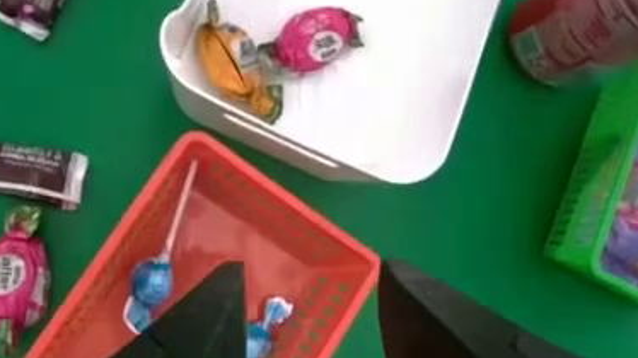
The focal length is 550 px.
What distance is the orange tray seen at (244, 230) from the camera at? (in centimeters) 30.3 centimeters
Between the white tray seen at (396, 14) and the spot at (478, 176), how far is it? (in centimeters) 11.1 centimeters
When you look at this photo, can you tell me which of the two, the spot at (478, 176) or the pink sweet seen at (319, 36), is positioned farther away from the camera that took it? The spot at (478, 176)
Roughly how far is the pink sweet seen at (319, 36) from the orange tray seen at (244, 230) in the actual scene? (in centimeters) 11.4 centimeters
The spot at (596, 9) to the spot at (596, 72), how far? (in centimeters) 4.6 centimeters
Estimate the camera's range to the white tray seen at (396, 14). (in centimeters) 34.3 centimeters
How far off is the spot at (319, 98) from the spot at (613, 312)? (in centimeters) 23.5 centimeters
